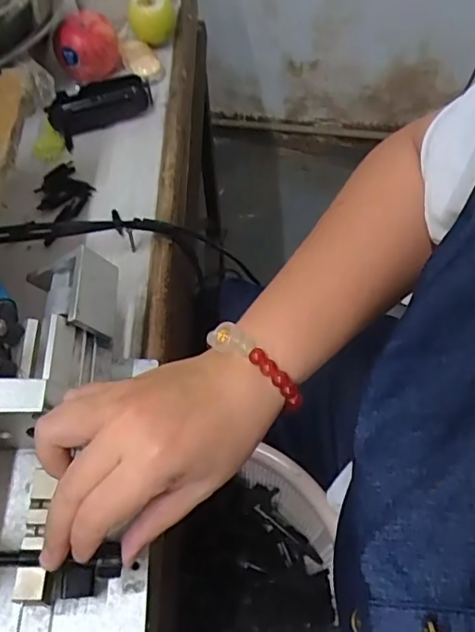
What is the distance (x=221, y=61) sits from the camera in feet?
4.267

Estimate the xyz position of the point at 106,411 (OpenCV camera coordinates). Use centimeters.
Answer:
(-6.9, 5.0, 28.8)

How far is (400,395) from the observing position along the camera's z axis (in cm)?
25.5

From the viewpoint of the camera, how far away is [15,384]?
31.3 cm

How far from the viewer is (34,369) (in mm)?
324

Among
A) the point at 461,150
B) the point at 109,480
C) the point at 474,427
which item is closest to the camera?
the point at 474,427

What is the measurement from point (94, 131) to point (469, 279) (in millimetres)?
470

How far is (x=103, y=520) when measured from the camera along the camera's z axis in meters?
0.268

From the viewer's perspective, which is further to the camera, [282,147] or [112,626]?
[282,147]

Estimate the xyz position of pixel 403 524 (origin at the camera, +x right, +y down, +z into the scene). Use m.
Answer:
(0.070, 0.087, 0.233)

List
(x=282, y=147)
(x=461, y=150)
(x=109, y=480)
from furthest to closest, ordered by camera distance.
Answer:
(x=282, y=147), (x=461, y=150), (x=109, y=480)

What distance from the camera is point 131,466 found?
10.47 inches

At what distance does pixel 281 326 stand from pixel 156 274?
180 mm

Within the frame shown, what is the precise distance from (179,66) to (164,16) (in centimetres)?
6.3

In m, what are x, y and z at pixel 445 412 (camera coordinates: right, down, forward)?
(0.088, 0.041, 0.234)

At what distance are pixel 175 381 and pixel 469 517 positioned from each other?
155 mm

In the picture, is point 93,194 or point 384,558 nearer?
point 384,558

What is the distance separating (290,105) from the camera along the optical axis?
138.9 centimetres

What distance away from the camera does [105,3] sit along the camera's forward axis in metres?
0.634

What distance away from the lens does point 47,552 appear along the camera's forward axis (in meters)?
0.297

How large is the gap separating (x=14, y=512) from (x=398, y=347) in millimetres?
255

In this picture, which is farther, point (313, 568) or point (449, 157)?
point (313, 568)

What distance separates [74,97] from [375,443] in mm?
510
